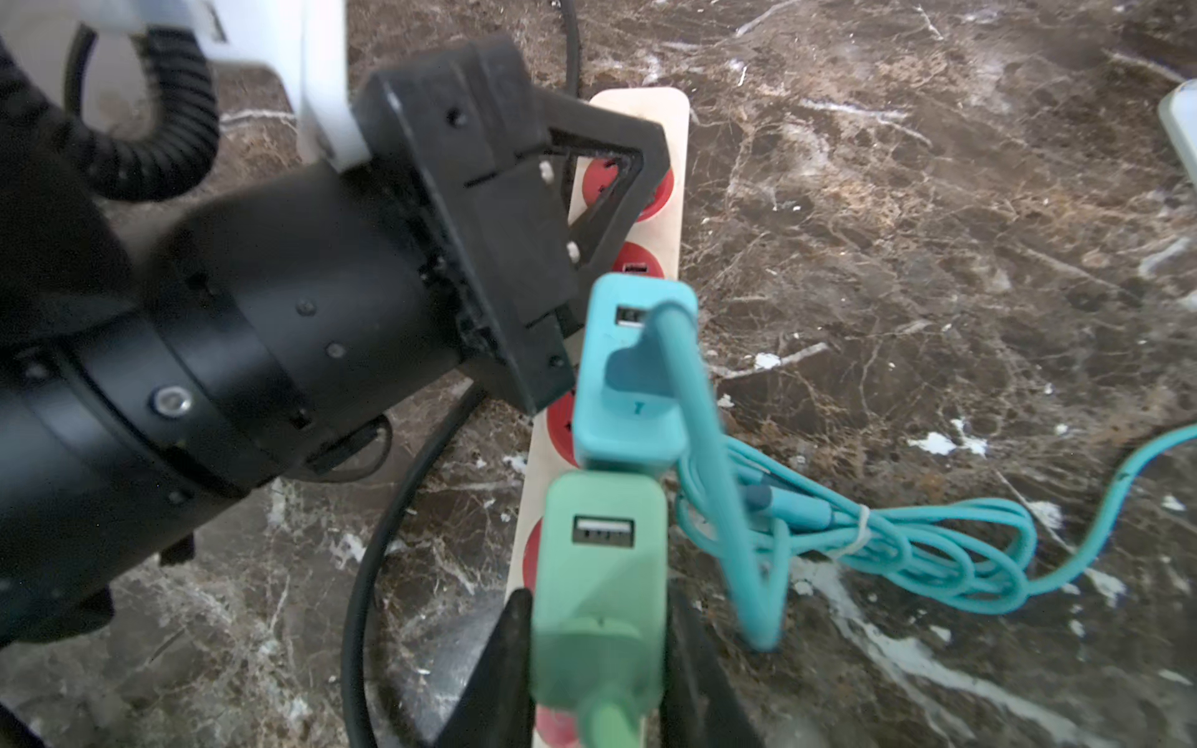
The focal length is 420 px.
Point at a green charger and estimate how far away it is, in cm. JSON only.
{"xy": [600, 551], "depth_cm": 8.1}
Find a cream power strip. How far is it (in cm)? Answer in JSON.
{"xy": [669, 167], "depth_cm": 15.3}
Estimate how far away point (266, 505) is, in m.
0.182
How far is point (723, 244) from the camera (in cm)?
18.7
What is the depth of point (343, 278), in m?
0.086
